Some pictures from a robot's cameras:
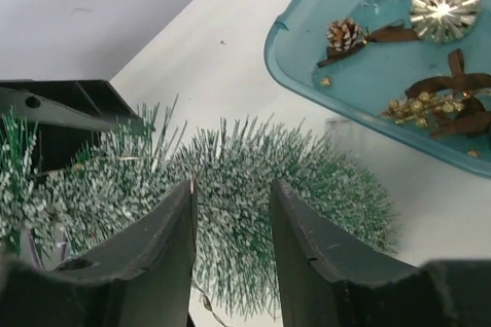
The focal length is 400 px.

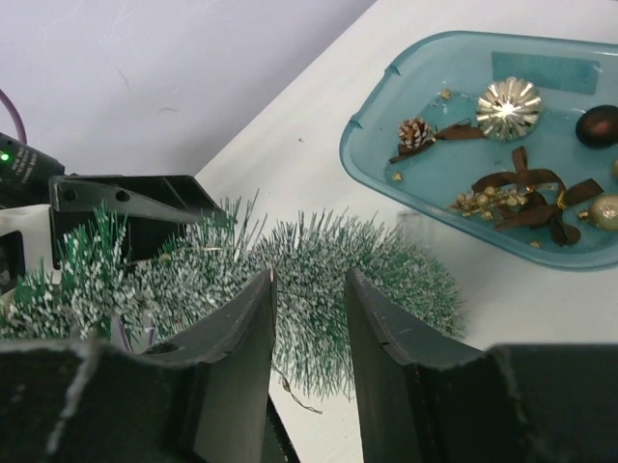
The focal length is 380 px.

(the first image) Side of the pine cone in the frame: right.
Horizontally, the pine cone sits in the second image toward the right.
